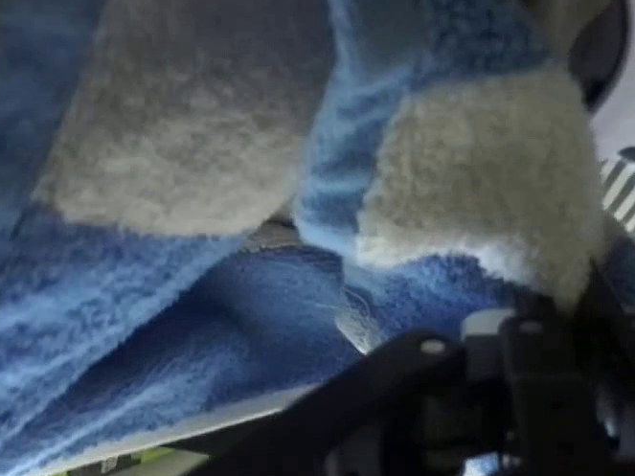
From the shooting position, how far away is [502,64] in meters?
0.128

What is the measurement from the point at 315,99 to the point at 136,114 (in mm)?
34

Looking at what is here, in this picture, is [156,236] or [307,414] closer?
[307,414]

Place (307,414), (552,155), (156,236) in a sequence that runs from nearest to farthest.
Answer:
1. (307,414)
2. (552,155)
3. (156,236)

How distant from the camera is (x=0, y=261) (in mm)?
143

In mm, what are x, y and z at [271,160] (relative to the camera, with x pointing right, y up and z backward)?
(-9, 16, -149)

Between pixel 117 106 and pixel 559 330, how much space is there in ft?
0.302

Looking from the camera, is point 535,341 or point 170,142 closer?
point 535,341

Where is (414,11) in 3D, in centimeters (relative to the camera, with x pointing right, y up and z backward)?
(1.8, 4.2, -12.6)

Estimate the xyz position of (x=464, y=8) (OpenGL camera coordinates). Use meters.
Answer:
(0.027, 0.043, -0.126)

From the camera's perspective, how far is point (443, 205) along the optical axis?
0.134 metres

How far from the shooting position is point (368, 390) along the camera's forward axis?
108mm

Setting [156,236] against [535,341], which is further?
[156,236]

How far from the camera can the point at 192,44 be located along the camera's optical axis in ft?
0.448

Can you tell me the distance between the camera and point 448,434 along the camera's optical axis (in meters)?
0.121

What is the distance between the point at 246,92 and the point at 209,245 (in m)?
0.036

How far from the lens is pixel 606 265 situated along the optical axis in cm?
14.1

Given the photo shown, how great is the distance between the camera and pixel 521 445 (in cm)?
8.8

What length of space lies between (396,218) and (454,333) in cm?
2.9

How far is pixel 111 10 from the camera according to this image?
0.133m

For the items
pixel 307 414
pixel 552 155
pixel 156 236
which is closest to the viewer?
pixel 307 414

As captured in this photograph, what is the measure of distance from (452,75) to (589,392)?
0.063 metres
